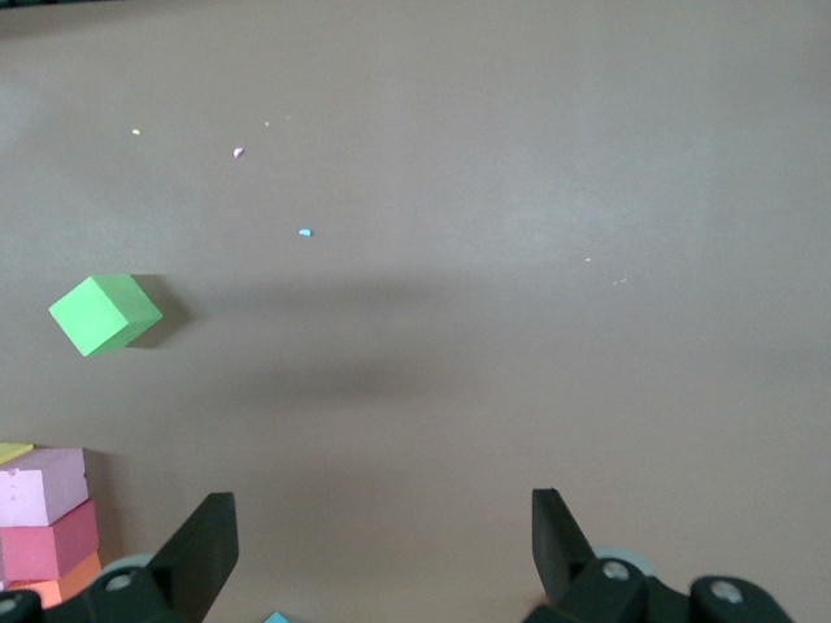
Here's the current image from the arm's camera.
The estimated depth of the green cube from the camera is 19.0 inches.
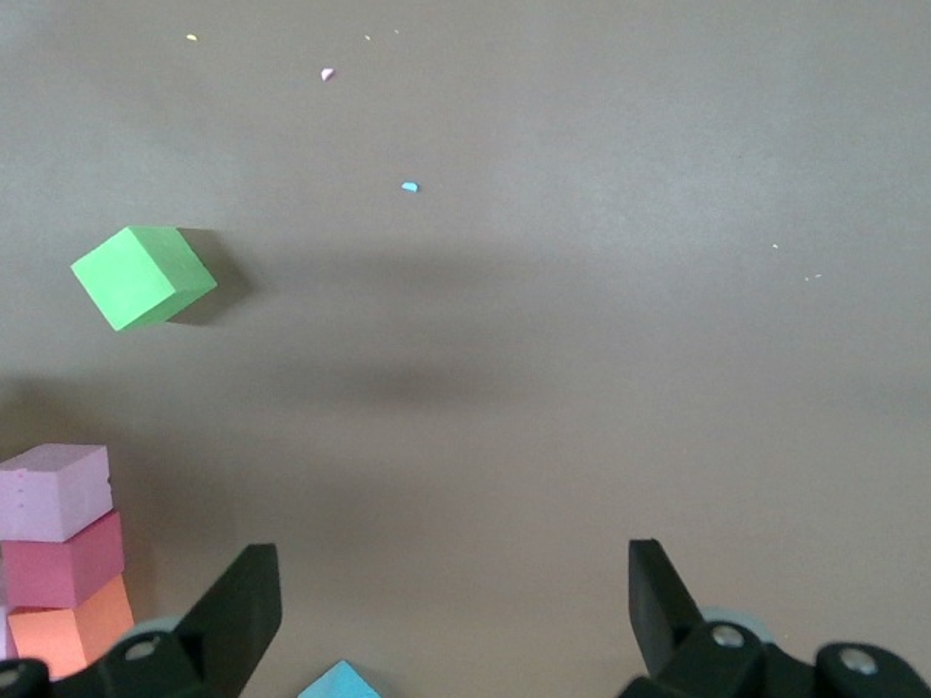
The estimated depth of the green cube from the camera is 17.2 inches.
